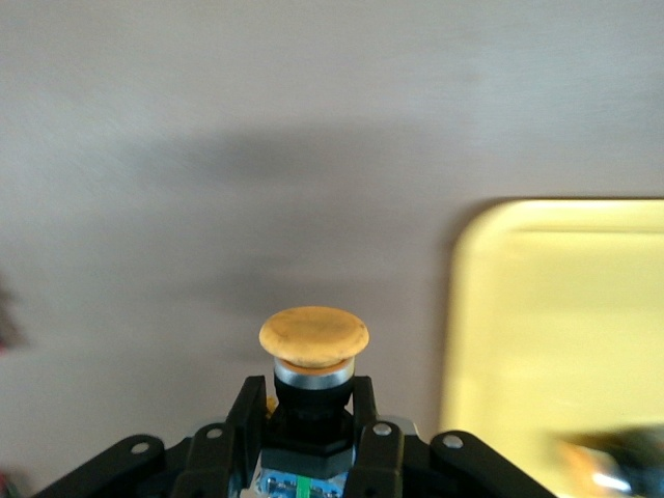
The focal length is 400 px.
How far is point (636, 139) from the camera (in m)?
0.219
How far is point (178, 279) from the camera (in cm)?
28.6
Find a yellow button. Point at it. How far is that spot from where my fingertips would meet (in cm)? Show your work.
Where the fingertips would meet: at (307, 396), depth ≈ 16.4 cm
Yellow button: at (309, 336), depth ≈ 13.4 cm
Ahead = object depth - fingertip depth = 13.4 - 16.4 = -3.0 cm
Right of the fingertips ≈ 0.3 cm
Down from the fingertips ≈ -3.1 cm
Distance = √(ahead² + right² + down²) = √((-3.0)² + 0.3² + (-3.1)²) = 4.3 cm
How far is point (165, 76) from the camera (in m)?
0.247
